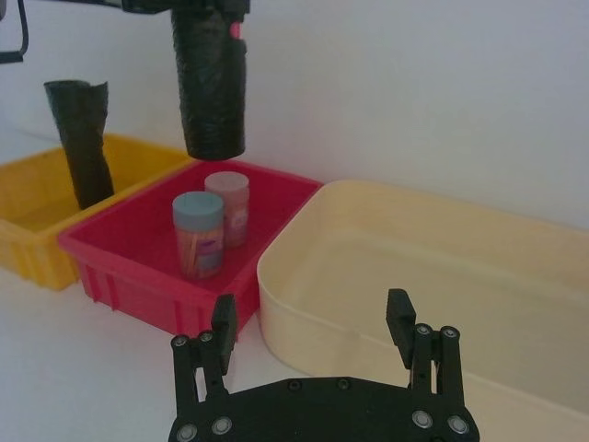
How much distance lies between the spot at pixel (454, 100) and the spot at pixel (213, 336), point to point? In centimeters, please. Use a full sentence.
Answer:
Going straight from the spot at pixel (454, 100) to the spot at pixel (213, 336) covers 38.4 centimeters.
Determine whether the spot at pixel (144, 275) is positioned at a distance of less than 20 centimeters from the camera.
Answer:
no
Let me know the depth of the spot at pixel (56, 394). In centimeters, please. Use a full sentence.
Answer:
The camera sees the spot at pixel (56, 394) at a depth of 27.1 centimeters.
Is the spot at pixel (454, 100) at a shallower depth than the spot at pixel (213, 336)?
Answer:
no
